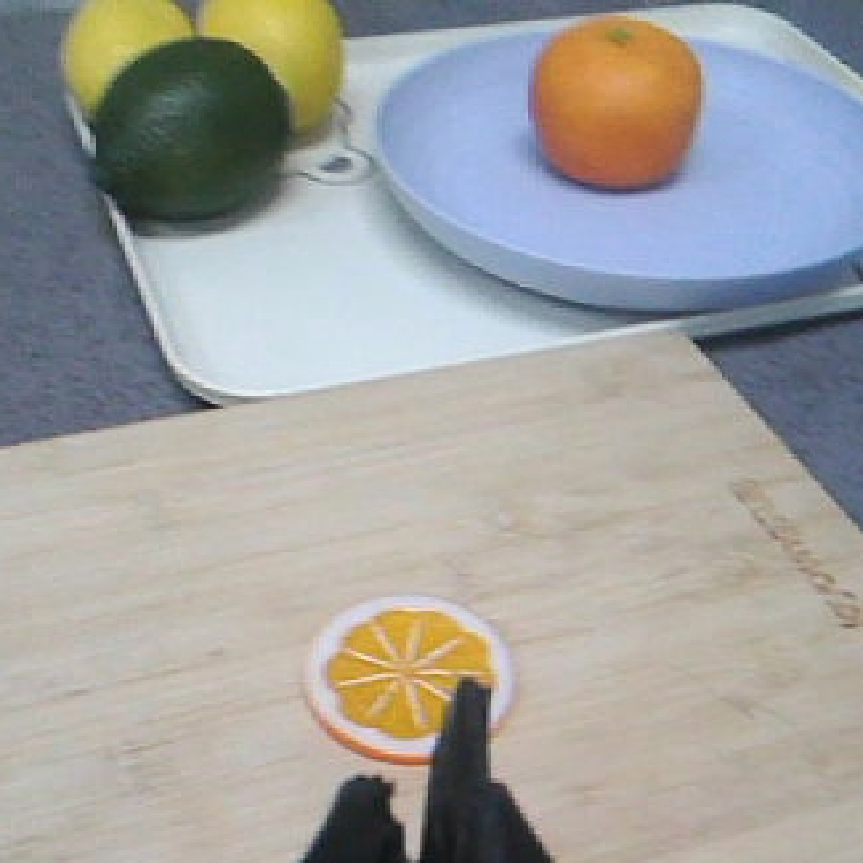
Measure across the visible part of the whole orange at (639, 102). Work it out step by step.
Actual size ≈ 6.9 cm
Opposite edges: (532, 102), (699, 102)
Apparent size = 699 − 532 = 167 px
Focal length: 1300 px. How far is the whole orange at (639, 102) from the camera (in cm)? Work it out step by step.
Distance = focal length × actual size ÷ apparent size = 1300 × 6.9 ÷ 167 = 53.7 cm
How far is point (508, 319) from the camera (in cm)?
50.2
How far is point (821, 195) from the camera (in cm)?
56.8
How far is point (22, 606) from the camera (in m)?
0.36
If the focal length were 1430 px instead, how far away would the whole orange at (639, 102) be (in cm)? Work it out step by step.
Distance = focal length × actual size ÷ apparent size = 1430 × 6.9 ÷ 167 = 59.1 cm
